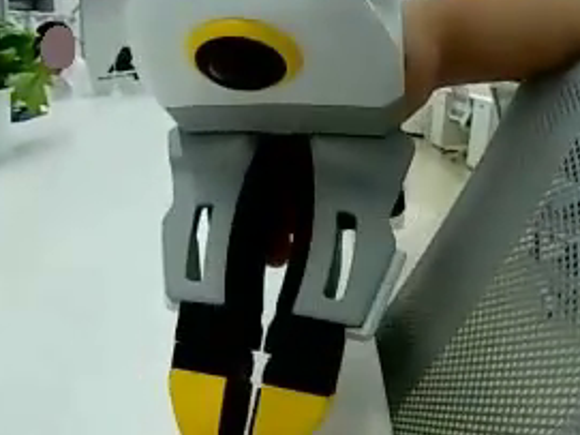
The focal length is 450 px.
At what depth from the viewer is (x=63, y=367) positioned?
19.4 cm

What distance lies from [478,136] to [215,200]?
473.4 cm

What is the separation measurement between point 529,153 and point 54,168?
0.585 meters

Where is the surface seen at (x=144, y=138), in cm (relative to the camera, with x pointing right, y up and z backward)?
(-24.9, 14.6, -76.3)

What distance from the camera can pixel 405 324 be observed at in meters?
0.245

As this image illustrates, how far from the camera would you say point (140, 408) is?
174 millimetres

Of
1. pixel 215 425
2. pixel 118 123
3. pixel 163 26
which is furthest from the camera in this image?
pixel 118 123

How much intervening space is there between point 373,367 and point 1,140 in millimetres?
769

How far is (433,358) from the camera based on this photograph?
0.209 metres

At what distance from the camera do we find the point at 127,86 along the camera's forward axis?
1.874 meters

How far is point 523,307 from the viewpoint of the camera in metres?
0.176

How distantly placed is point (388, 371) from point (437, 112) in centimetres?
545.6

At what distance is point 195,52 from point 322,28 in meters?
0.030

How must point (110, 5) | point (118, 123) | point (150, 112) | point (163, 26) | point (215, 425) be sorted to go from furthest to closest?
point (110, 5) → point (150, 112) → point (118, 123) → point (215, 425) → point (163, 26)

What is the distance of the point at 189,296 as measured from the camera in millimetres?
143

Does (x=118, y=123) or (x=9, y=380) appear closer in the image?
(x=9, y=380)

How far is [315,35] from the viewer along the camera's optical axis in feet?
0.332

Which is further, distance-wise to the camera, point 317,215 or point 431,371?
point 431,371

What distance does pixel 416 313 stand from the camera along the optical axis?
240 mm

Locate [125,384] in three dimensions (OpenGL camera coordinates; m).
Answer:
(-0.075, -0.075, -0.187)

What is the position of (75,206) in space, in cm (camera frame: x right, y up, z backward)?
(-21.2, 1.8, -42.0)

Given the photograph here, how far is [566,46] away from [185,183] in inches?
7.99

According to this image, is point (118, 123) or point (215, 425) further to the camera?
point (118, 123)
